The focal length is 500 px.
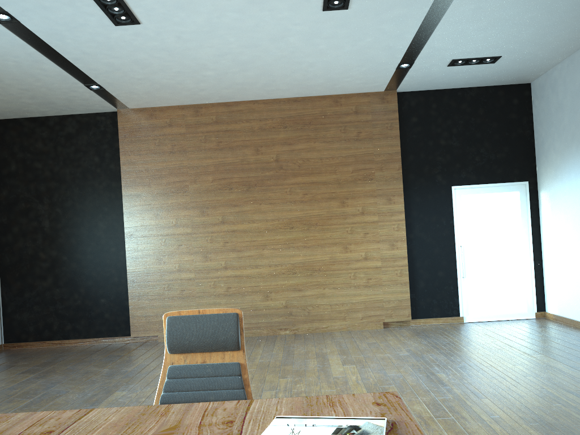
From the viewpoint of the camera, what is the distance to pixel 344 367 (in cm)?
561

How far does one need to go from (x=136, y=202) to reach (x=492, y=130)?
5.74 meters

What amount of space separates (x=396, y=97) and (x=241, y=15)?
3.59m

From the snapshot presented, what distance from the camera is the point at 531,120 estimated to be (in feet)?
26.0

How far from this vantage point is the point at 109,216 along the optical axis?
8053mm

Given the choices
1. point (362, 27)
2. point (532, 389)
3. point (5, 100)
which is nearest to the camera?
point (532, 389)

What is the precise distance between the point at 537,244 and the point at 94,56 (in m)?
6.87

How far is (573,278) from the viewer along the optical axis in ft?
23.1

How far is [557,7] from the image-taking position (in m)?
5.25

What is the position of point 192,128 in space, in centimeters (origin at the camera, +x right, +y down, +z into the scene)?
(-153, -177, 793)

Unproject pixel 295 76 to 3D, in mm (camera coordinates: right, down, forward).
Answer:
(74, -2264, 6904)

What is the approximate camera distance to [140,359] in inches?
264

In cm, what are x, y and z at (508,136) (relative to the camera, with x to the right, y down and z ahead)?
(346, -164, 793)

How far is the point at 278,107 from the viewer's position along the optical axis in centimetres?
791

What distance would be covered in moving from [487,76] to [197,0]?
471 centimetres

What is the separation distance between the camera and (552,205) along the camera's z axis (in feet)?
24.6

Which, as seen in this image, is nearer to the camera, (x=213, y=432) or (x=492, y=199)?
(x=213, y=432)

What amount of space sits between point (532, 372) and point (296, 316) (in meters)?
3.73

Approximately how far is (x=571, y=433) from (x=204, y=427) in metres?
2.88

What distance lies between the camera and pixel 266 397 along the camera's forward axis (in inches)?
184

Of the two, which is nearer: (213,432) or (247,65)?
(213,432)

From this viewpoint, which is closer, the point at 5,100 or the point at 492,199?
the point at 5,100

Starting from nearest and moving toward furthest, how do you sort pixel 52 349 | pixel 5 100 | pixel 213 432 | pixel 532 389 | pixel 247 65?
1. pixel 213 432
2. pixel 532 389
3. pixel 247 65
4. pixel 5 100
5. pixel 52 349
